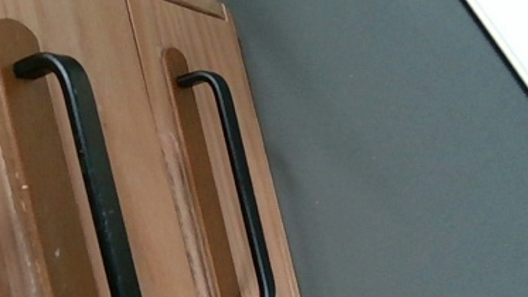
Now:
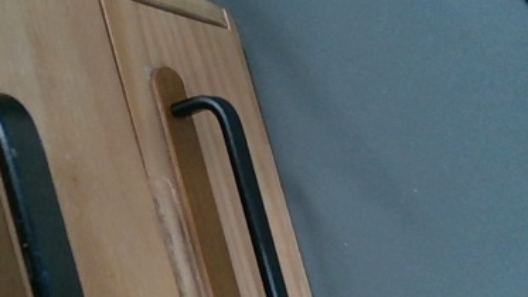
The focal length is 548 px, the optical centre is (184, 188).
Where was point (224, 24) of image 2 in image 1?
[222, 16]
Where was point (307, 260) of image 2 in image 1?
[285, 215]
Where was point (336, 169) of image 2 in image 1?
[310, 139]
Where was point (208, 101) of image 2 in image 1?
[206, 75]
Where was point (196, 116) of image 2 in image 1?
[195, 87]
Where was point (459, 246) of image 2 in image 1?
[406, 203]
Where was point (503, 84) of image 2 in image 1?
[444, 71]
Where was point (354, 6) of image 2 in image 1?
[329, 4]
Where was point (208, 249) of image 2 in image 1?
[202, 191]
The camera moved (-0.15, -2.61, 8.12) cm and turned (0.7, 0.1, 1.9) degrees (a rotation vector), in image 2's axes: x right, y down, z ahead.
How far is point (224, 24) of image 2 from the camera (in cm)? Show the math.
In image 1: (222, 16)
Lens distortion: small
With the camera's turn undone = (222, 16) rotated by (-0.7, -0.1, -1.9) degrees = (215, 22)
Shift in x = 215 - 224 = -9 px, too small to triangulate
Depth ~ 38.6 cm
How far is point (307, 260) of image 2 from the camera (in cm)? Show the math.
In image 1: (285, 215)
Lens distortion: small
With the camera's turn undone = (285, 215) rotated by (-0.7, -0.1, -1.9) degrees = (285, 218)
Shift in y = 218 - 260 = -42 px
Pixels from centre = 218 - 188 = 30 px
Depth = (focal length * move down - pixels from centre * move ahead) / shift = (548 * (-2.61) - 30 * 8.12) / (-42) = (-1430.28 - 243.6) / (-42) = -1673.88 / (-42) = 39.9 cm
